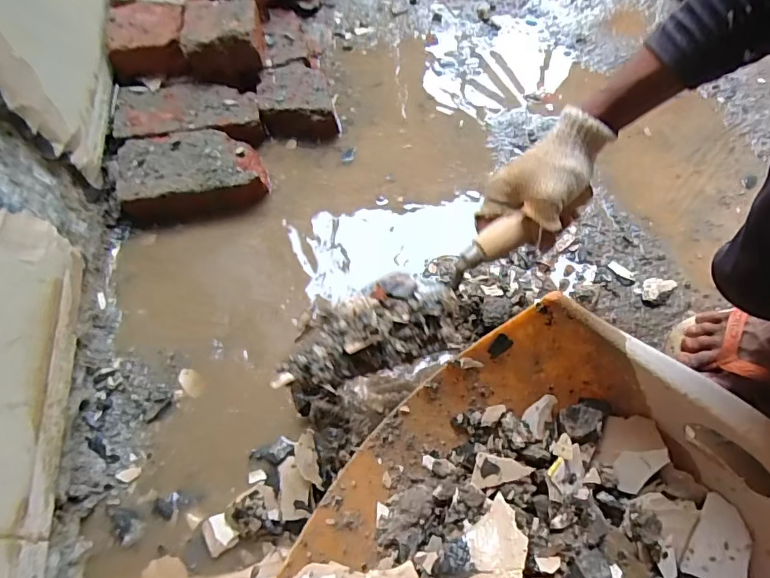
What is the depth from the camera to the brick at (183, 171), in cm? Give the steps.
Edge pixels: (115, 191), (265, 169)
Actual span parallel to the image plane: about 20.7 cm
Span in the image = sqrt((265 - 115)^2 + (191 - 169)^2) = 152 px
Focal length: about 470 px
Distance from the camera = focal length * actual span / span in the image = 470 * 20.7 / 152 = 64.0 cm
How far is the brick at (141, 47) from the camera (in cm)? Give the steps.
Edge pixels: (105, 42), (179, 42)
Actual span parallel to the image plane: about 11.1 cm
Span in the image = 179 - 105 = 74 px
Distance from the camera = focal length * actual span / span in the image = 470 * 11.1 / 74 = 70.5 cm
